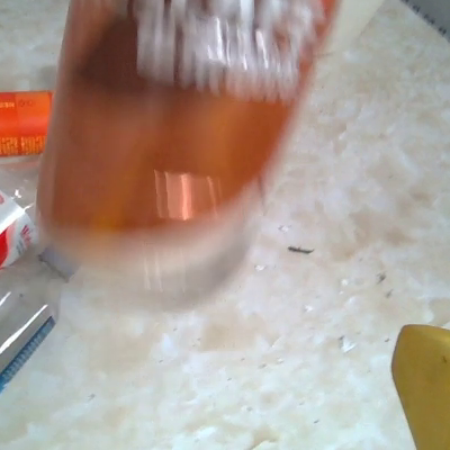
<question>Should you shift left or right to be lined up with the orange label at 17,115?</question>
<answer>left</answer>
<question>Teleop check — nudging the hand 700 mm forward, would it still be short of the orange label at 17,115?</question>
<answer>no</answer>
